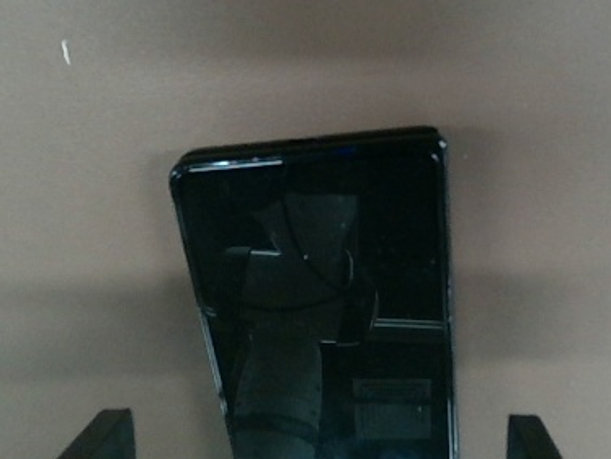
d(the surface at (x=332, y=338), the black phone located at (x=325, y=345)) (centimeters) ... 0.3
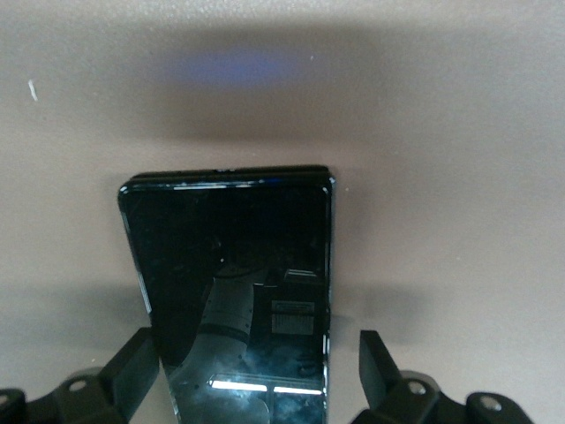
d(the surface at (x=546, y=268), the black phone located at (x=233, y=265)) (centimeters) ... 12.6
